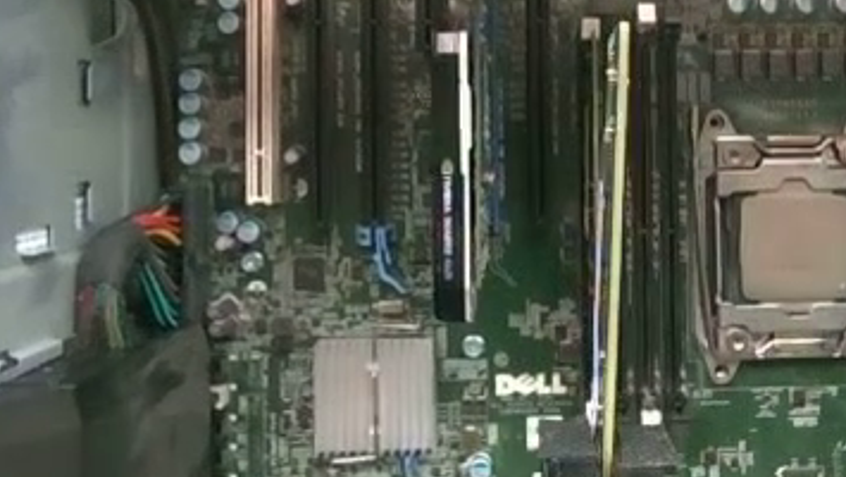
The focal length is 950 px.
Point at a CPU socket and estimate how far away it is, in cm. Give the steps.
Pixel: (792, 208)
Endpoints: (794, 137), (794, 358)
Size in pixels = 358 - 137 = 221 px
Actual size ≈ 8.3 cm
Distance from the camera = focal length × actual size / size in pixels = 950 × 8.3 / 221 = 35.7 cm
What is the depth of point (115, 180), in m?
0.317
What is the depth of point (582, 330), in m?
0.356
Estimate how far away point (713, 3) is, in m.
0.363
